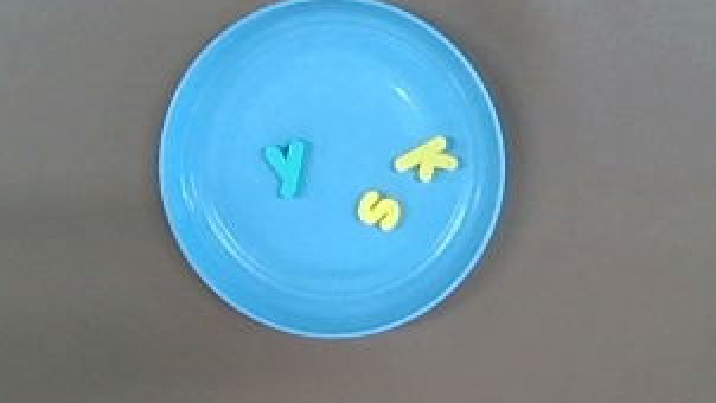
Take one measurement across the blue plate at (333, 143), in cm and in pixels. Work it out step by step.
Physical span ≈ 19.6 cm
Opposite edges: (160, 167), (503, 167)
Span in the image = 503 - 160 = 343 px
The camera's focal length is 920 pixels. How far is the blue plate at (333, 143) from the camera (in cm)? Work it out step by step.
Distance from the camera = focal length * physical span / span in the image = 920 * 19.6 / 343 = 52.6 cm
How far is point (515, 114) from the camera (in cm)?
54.2
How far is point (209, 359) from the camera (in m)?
0.56
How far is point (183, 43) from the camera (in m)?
0.54
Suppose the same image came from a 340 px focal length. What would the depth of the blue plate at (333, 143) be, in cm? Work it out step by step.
Distance from the camera = focal length * physical span / span in the image = 340 * 19.6 / 343 = 19.4 cm
